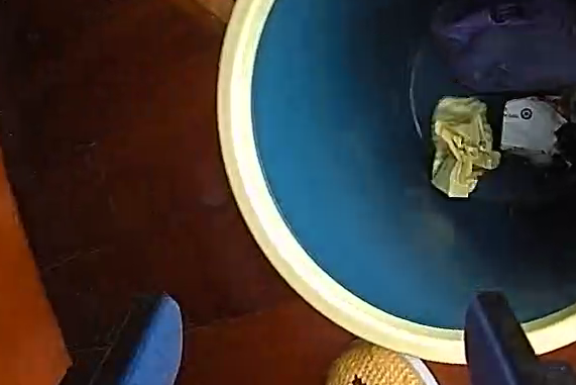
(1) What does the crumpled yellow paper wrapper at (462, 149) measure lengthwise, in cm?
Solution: About 8.2 centimetres
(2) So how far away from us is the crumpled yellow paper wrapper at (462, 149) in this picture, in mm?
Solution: About 491 millimetres
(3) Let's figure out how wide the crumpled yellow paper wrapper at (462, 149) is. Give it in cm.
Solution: About 5.1 centimetres
